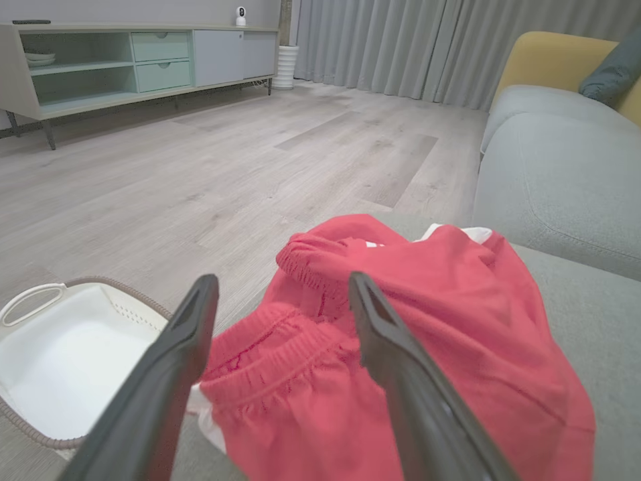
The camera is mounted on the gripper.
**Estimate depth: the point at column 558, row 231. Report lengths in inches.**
21.7 inches

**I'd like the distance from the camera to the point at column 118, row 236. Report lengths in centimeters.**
92.1 centimeters

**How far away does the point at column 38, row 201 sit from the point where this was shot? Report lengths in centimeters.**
101.9 centimeters

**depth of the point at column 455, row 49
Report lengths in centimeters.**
322.3 centimeters

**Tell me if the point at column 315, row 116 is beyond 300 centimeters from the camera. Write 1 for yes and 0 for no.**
0

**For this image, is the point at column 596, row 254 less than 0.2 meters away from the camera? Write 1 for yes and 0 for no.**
0

